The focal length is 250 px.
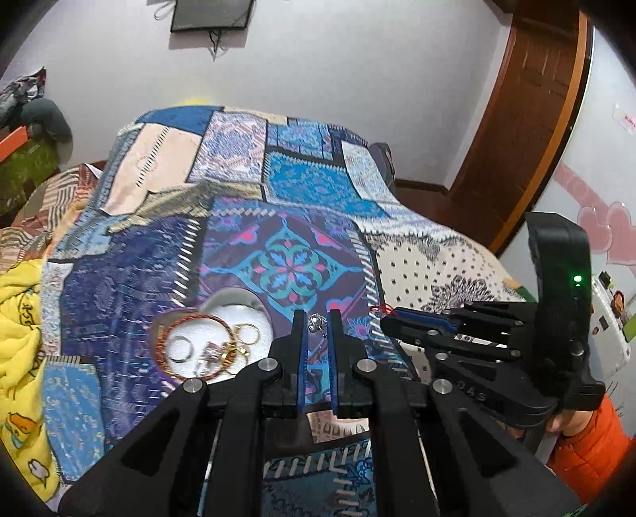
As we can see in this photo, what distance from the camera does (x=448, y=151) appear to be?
70.30 inches

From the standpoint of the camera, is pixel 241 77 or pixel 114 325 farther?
pixel 241 77

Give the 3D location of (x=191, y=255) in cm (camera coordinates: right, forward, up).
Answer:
(-13.3, 23.2, 0.1)

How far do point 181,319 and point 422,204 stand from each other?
1.975 metres

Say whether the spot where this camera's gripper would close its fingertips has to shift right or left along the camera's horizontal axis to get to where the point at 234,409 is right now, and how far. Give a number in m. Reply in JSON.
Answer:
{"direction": "left", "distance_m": 0.024}

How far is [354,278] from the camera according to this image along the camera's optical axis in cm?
26.6

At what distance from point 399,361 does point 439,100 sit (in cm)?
192.6

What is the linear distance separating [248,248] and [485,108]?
7.426 feet

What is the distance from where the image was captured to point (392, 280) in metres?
0.289

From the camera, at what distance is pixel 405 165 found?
1791 mm

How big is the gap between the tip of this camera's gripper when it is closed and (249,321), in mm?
75

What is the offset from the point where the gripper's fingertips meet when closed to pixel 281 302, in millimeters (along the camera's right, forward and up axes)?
(-36, 99, -10)

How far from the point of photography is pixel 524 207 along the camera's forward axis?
0.846 m

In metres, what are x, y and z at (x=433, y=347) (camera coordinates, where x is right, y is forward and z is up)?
(0.074, 0.138, -0.059)

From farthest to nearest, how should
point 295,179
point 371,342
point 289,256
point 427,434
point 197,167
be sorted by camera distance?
point 295,179, point 197,167, point 289,256, point 371,342, point 427,434

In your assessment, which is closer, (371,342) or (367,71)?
(371,342)

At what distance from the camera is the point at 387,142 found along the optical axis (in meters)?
1.591

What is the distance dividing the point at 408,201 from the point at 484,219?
67.4cm

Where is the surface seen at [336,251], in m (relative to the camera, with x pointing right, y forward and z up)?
(0.021, 0.286, 0.006)

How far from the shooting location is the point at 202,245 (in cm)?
24.2

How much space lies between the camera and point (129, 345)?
153 mm

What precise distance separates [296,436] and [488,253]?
427 millimetres

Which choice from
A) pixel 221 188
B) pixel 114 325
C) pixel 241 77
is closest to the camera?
pixel 114 325

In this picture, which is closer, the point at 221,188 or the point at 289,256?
the point at 289,256

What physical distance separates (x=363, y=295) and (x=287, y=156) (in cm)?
46.0

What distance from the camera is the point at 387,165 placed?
1473 mm

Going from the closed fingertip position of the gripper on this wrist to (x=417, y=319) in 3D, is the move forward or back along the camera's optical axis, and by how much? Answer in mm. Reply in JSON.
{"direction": "forward", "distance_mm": 39}
